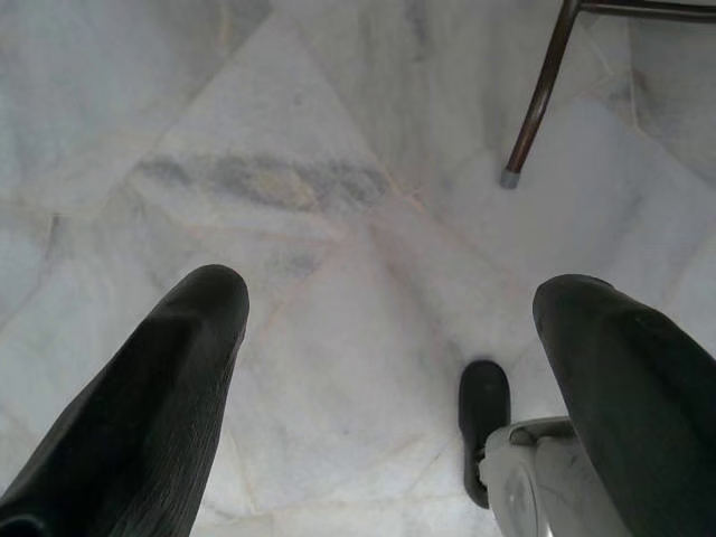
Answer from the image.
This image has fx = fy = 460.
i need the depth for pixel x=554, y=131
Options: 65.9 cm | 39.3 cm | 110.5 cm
65.9 cm
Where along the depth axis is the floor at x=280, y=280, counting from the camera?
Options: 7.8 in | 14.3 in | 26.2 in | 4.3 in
26.2 in
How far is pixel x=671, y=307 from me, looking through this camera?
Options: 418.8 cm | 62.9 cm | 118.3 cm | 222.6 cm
62.9 cm
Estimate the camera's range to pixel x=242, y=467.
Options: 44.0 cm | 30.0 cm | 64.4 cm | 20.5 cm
64.4 cm
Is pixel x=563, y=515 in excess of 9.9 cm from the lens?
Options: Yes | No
Yes
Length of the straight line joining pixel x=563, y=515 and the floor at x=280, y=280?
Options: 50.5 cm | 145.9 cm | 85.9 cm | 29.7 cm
50.5 cm
